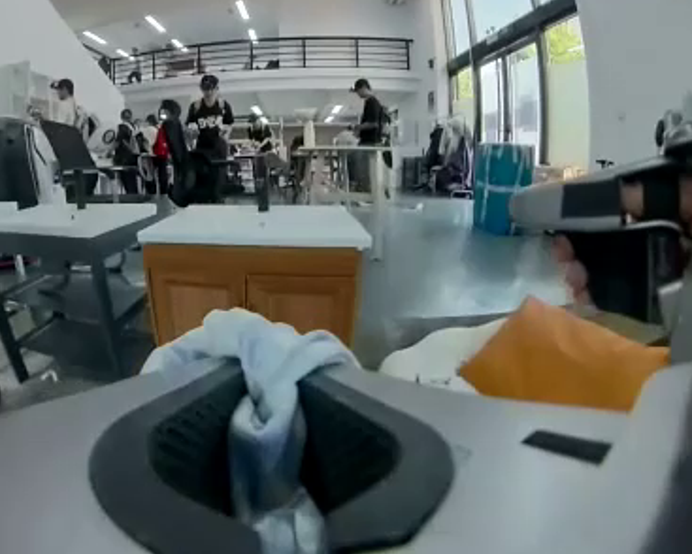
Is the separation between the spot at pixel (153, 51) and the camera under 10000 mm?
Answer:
Yep
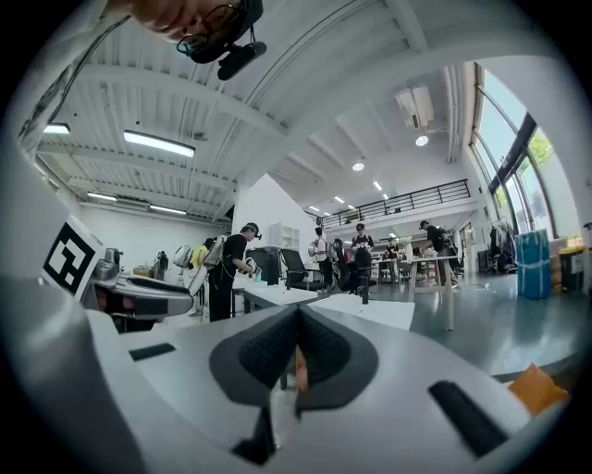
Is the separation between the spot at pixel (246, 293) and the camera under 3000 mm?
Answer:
Yep
